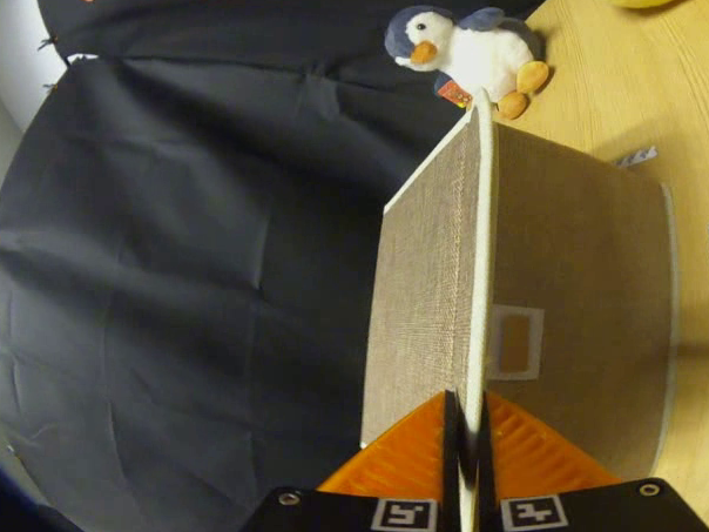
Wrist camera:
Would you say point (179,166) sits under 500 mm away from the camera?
no

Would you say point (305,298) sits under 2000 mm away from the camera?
yes

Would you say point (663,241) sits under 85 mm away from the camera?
no

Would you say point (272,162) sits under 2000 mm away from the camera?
yes

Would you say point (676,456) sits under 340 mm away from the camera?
yes

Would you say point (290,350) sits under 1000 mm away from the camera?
yes

